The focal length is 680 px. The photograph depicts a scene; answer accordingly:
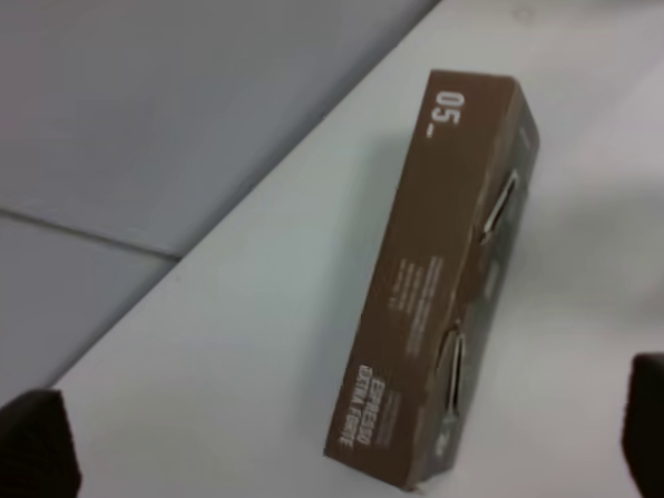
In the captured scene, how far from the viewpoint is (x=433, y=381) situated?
0.22 metres

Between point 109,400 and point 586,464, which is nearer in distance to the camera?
point 586,464

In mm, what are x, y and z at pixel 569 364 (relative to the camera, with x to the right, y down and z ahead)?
(93, 45, 269)

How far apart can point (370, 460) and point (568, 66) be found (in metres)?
0.19

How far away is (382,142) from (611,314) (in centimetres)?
12.6

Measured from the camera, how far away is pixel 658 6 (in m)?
0.29

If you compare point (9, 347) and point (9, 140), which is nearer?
point (9, 140)

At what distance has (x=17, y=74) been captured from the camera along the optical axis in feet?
0.70

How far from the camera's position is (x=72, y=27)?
21.4cm

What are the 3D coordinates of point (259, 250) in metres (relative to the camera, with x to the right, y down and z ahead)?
(-0.036, 0.001, 0.333)

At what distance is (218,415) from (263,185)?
4.45 inches

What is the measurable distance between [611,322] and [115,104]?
0.673 feet

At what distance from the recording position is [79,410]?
0.35 meters

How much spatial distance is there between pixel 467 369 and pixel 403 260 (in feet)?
0.18

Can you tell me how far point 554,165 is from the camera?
0.946 ft

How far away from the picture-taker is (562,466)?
262 mm

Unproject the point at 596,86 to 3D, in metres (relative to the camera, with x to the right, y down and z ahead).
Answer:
(0.111, -0.069, 0.289)

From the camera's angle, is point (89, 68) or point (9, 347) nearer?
point (89, 68)

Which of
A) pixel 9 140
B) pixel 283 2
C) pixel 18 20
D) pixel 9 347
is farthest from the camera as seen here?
pixel 9 347

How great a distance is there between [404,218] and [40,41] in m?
0.13

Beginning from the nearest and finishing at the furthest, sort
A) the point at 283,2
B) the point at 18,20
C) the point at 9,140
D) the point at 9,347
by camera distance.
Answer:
the point at 18,20 → the point at 9,140 → the point at 283,2 → the point at 9,347

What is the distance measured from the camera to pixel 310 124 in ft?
1.11

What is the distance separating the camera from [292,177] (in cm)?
33.4
